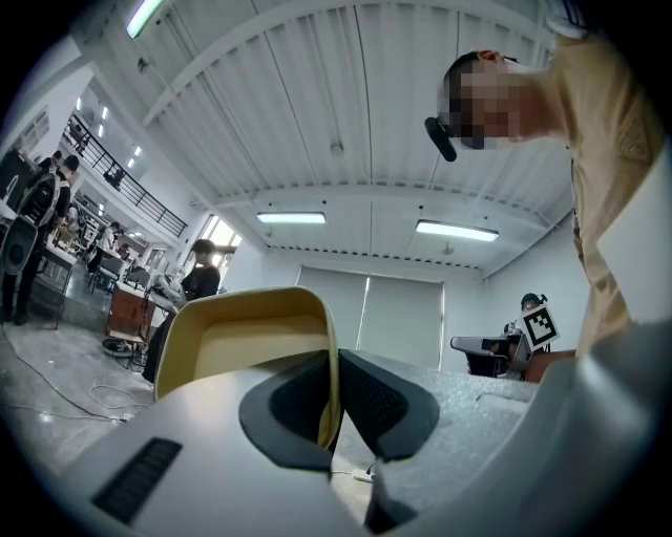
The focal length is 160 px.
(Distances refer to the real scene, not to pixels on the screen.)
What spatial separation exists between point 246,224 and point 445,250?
407.0cm

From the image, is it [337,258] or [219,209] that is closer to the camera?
[219,209]

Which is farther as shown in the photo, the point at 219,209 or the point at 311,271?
the point at 311,271

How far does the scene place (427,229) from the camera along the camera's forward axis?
187.2cm

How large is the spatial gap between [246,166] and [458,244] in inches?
149.22

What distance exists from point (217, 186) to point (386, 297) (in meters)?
4.141

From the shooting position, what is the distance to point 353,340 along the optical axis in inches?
131.95

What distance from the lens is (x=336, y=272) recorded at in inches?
157.15

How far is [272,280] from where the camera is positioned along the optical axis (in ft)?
12.778

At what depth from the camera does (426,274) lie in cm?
345.0

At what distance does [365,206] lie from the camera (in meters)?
2.272

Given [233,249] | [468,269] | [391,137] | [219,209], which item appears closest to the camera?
[391,137]

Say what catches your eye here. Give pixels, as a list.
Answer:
- ceiling (345,106)

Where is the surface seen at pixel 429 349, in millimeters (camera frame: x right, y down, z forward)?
(2043, 1723, 2950)

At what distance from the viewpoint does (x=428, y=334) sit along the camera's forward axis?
3079 mm

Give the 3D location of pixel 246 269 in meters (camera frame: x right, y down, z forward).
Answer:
(-2.500, -0.047, 4.094)

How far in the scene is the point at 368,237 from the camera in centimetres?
300.3

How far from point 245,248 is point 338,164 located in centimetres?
390.8
